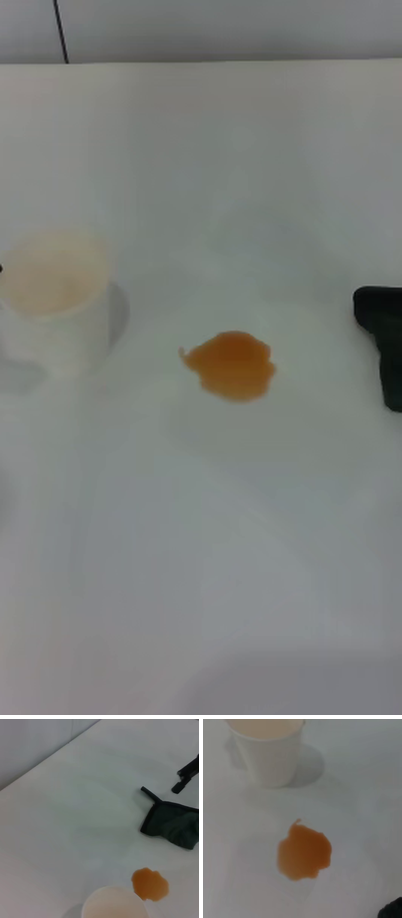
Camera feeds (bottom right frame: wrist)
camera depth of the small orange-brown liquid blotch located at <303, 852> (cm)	28.7
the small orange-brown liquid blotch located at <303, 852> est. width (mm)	51
